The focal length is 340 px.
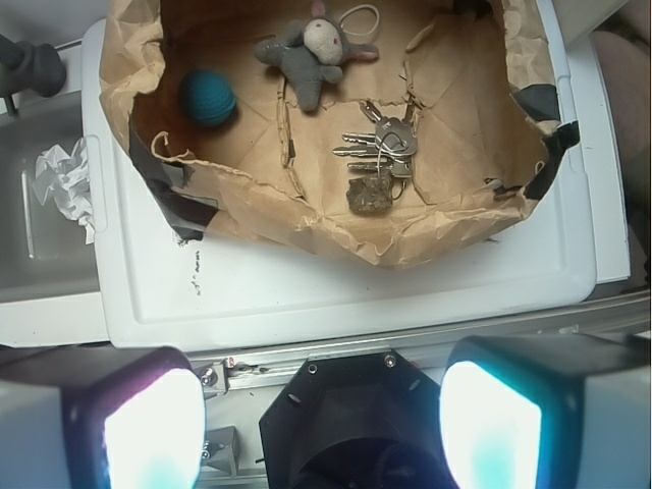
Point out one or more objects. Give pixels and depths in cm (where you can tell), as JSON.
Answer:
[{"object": "paper basket", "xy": [336, 219]}, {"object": "grey plush", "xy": [309, 53], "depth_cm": 24.0}, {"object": "crumpled white paper", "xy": [63, 178], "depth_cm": 30.4}, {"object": "silver keys", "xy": [377, 145], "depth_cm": 26.5}, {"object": "white tray", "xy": [336, 295], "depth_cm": 27.1}, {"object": "blue ball", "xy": [208, 98], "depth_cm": 23.8}]

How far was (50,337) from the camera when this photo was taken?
0.965 ft

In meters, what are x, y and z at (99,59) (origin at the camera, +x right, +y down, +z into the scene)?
(-0.184, -0.166, 0.276)

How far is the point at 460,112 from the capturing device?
26.5 cm

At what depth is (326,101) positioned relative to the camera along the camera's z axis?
271 mm

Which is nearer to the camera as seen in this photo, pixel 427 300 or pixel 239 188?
pixel 239 188

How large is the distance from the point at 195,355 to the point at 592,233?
345 millimetres

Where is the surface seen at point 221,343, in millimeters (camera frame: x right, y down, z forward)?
(-72, 77, 274)

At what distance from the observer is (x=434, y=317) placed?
268 mm

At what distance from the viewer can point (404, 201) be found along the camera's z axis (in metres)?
0.27

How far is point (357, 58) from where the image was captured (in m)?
0.27

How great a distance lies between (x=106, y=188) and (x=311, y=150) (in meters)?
0.17

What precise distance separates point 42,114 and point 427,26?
35.1 cm

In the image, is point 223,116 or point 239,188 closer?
point 239,188

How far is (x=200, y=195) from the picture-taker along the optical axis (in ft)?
0.56

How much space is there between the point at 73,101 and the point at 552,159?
37.3 cm

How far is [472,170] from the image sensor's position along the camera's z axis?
0.26 metres

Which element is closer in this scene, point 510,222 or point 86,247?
point 510,222
